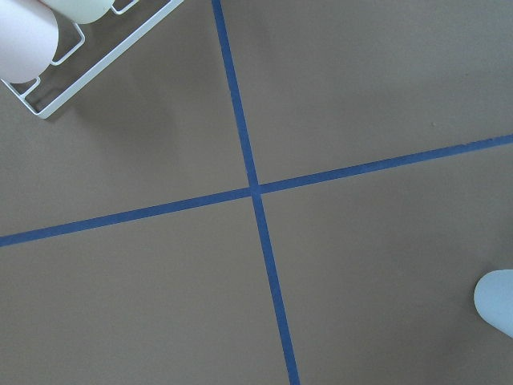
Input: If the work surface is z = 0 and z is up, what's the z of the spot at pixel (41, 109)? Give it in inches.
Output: 0.0 inches
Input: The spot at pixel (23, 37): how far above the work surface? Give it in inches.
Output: 4.3 inches
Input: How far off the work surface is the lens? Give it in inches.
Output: 15.4 inches
